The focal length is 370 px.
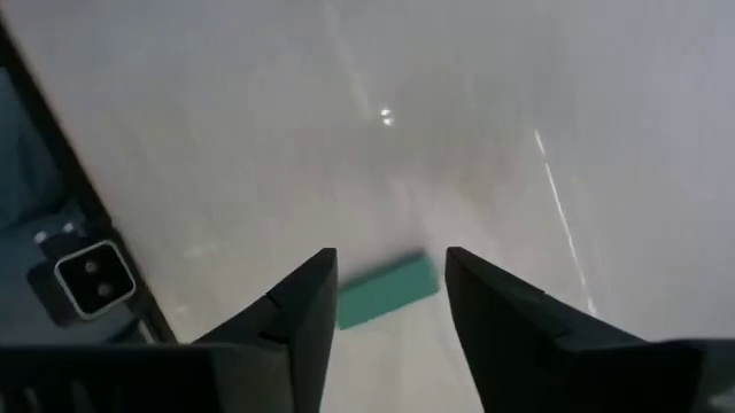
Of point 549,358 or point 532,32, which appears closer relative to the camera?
point 549,358

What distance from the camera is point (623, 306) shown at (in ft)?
0.76

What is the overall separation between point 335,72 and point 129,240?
0.20 m

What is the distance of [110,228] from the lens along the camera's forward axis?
0.932ft

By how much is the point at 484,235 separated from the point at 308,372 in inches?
7.40

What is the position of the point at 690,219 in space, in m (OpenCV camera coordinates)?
(0.187, 0.008, 0.214)

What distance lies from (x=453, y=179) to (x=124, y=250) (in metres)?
0.25

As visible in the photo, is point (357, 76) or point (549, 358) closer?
point (549, 358)

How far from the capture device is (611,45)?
0.20 metres

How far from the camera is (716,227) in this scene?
0.699ft

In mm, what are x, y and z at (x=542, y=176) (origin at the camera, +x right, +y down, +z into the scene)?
(105, -17, 223)

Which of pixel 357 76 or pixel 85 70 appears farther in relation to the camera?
pixel 85 70

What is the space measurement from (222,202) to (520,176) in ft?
0.65

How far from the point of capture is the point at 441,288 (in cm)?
25.1

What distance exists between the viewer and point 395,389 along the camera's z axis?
0.28 metres

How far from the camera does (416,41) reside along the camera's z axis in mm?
218

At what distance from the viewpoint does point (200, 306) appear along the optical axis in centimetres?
29.1
